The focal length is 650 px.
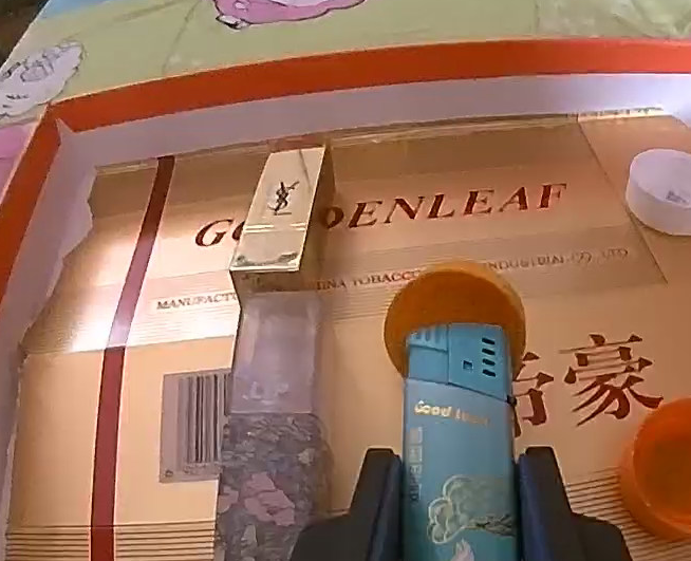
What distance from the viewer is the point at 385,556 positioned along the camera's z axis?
0.092 m

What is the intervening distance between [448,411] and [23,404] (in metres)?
0.116

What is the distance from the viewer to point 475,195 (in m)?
0.195

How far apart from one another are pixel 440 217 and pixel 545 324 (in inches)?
1.95

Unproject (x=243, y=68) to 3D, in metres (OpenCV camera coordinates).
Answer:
(-0.035, -0.069, 0.205)

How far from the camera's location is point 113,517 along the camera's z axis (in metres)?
0.139

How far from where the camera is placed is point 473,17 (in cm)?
28.3

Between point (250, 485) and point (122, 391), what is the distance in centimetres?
5.7

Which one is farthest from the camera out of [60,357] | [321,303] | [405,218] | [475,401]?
[405,218]

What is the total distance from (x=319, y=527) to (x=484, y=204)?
12.1 cm

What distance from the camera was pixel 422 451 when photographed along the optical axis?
120 mm

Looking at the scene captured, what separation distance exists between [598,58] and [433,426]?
149 mm

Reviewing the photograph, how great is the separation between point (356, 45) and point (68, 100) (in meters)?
0.129

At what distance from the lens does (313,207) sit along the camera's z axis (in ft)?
0.567

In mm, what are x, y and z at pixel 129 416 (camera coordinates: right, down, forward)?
(-55, 33, 155)

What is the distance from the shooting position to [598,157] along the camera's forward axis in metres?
0.201

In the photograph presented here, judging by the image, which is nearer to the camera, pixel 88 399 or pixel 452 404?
pixel 452 404

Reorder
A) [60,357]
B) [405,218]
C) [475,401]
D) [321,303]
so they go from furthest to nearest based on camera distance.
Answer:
[405,218], [60,357], [321,303], [475,401]

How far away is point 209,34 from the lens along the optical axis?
29.9cm

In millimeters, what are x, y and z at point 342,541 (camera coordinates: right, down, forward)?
(-1, 40, 94)

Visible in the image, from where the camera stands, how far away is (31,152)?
0.635ft

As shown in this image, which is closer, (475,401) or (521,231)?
(475,401)
